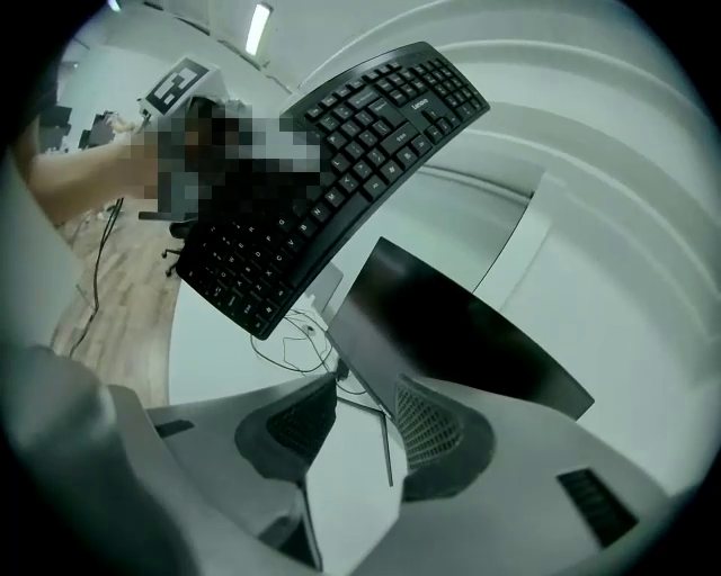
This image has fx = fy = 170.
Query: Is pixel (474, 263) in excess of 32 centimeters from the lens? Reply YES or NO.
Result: YES
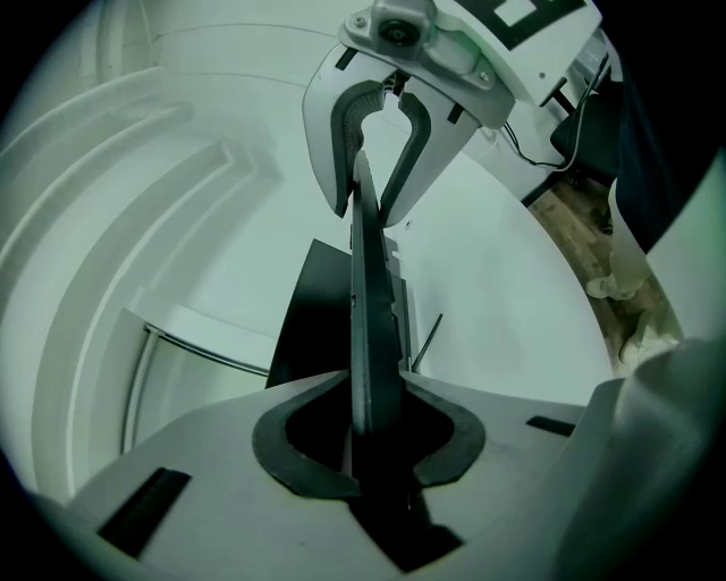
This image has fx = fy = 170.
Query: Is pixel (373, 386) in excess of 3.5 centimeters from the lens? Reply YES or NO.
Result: YES
